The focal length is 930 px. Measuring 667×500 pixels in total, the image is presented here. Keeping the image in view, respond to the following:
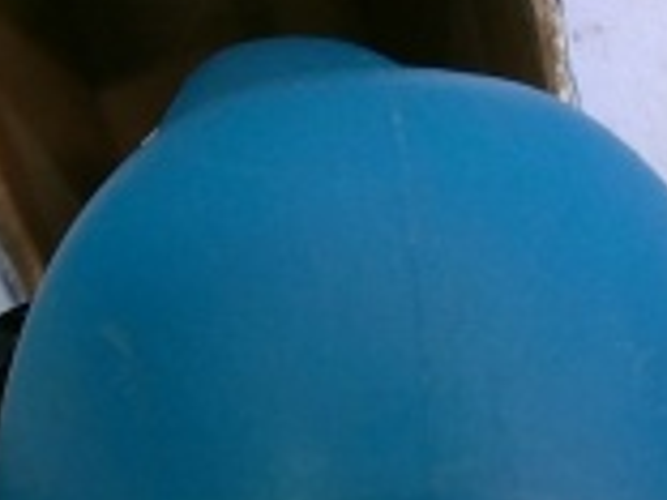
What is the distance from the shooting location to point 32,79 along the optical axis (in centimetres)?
20.7

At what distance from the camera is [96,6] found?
298mm

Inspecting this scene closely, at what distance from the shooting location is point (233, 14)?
0.996 feet

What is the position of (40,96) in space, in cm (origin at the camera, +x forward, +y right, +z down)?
(21.1, -6.7, -3.5)

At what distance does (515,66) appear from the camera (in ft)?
0.553

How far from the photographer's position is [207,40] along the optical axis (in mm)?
304

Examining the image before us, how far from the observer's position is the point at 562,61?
0.155m

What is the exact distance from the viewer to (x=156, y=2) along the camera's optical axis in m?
0.300

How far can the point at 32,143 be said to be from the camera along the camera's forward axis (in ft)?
0.607

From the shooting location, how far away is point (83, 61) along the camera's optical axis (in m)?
0.297
